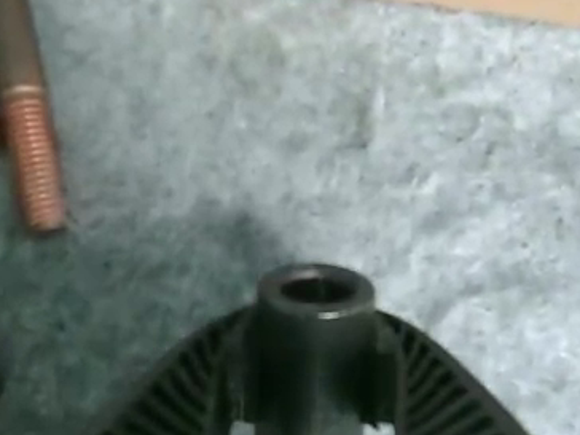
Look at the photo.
Pixel (228, 61) has a depth from the camera of 0.16 metres.
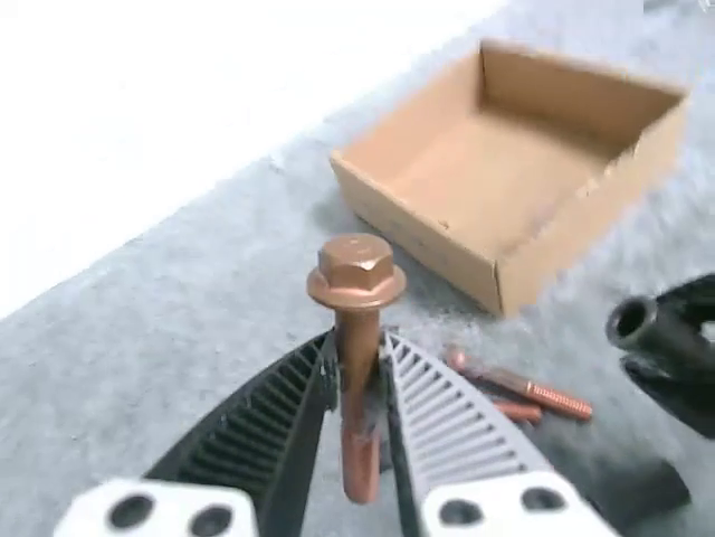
The copper bolt at (355, 274) has a depth from the camera of 0.10 metres.
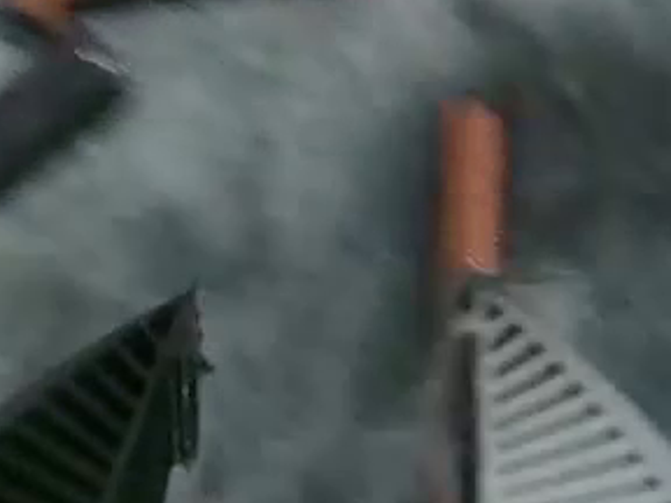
The loose copper-coloured bolt at (467, 189) has a depth from the camera of 0.16 metres.
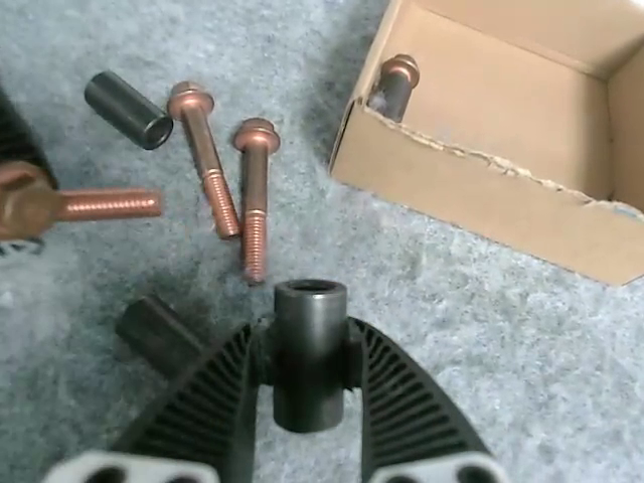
The black cylindrical sleeve at (309, 357) has a depth from the camera of 0.11 metres.
